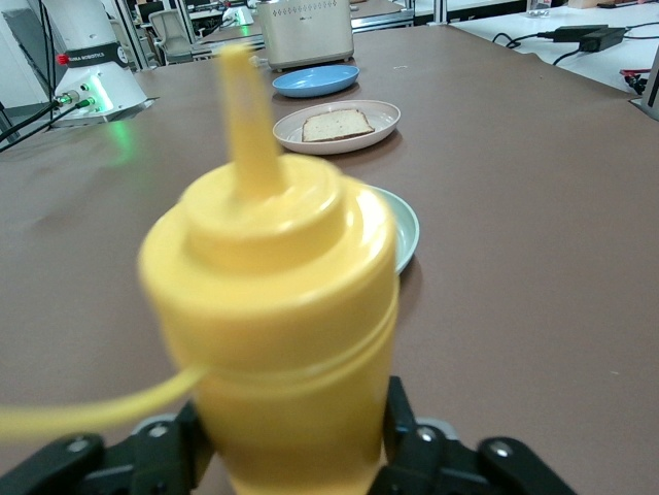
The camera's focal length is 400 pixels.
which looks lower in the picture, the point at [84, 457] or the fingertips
the point at [84, 457]
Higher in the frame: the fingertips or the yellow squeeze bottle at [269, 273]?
the yellow squeeze bottle at [269, 273]
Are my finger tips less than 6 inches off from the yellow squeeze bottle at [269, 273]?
yes
